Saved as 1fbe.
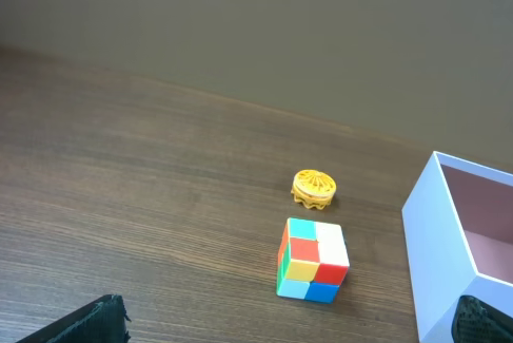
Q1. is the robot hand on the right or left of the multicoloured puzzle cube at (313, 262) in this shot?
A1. left

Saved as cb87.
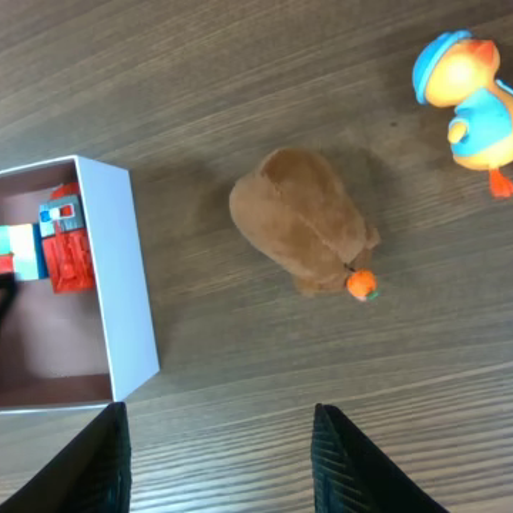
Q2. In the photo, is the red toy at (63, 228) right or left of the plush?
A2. left

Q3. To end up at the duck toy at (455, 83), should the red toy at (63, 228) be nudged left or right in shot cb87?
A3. right

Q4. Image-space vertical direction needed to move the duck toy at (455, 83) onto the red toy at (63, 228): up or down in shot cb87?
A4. down

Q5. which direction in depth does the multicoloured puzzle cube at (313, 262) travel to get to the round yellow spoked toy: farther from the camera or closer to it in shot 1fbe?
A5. farther

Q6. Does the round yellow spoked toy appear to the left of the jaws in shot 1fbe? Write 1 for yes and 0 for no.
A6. 0

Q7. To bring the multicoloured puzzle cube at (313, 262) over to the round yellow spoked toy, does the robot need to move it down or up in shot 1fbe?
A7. up

